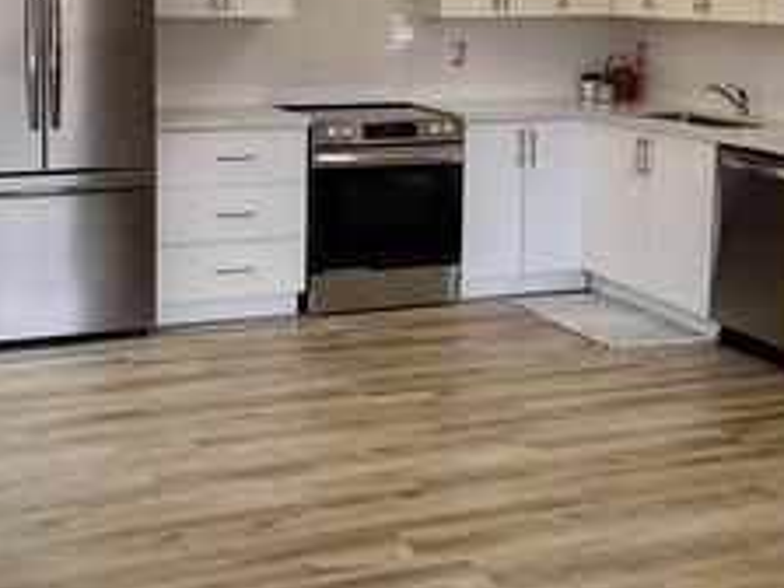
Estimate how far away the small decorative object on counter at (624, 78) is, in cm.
675.8
